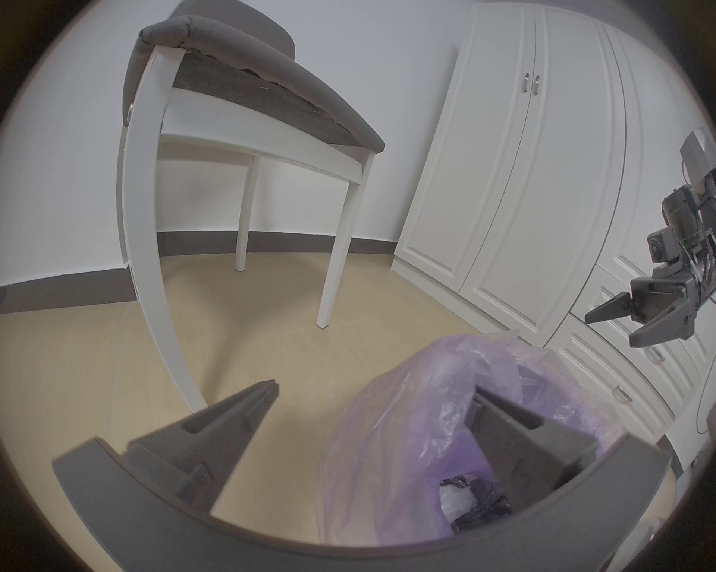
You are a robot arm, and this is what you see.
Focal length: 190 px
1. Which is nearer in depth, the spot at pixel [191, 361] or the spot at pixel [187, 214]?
spot at pixel [191, 361]
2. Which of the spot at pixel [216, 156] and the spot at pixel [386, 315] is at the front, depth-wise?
spot at pixel [216, 156]
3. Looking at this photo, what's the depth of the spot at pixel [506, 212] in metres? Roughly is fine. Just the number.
0.57
